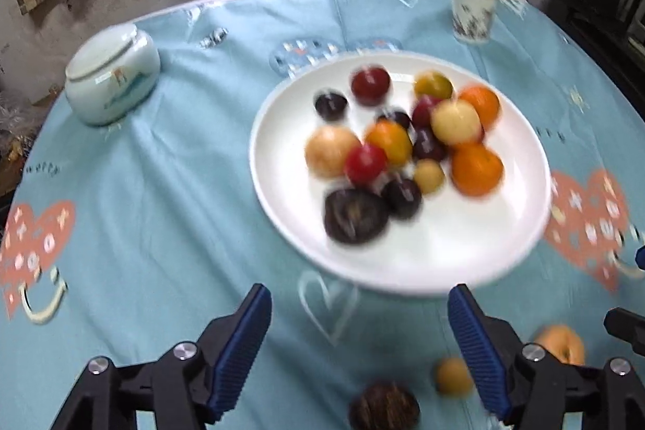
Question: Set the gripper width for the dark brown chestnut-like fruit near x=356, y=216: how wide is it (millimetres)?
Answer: 44 mm

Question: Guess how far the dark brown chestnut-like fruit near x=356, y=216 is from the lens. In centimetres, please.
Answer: 21.6 cm

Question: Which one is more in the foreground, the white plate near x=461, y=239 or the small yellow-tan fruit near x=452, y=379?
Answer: The small yellow-tan fruit

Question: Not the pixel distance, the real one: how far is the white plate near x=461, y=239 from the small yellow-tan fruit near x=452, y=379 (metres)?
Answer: 0.106 m

